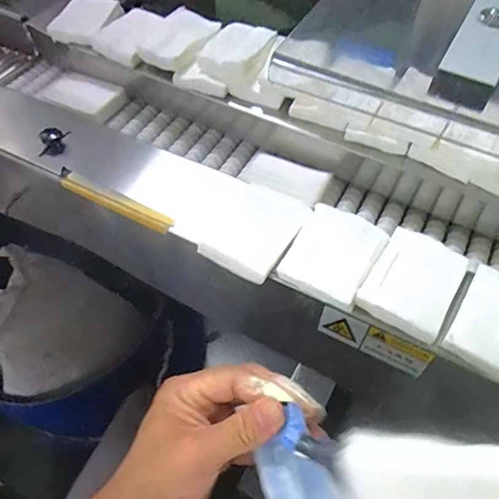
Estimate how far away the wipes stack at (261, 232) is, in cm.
45.0
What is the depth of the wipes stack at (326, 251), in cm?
43.7
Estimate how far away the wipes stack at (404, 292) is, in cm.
42.5
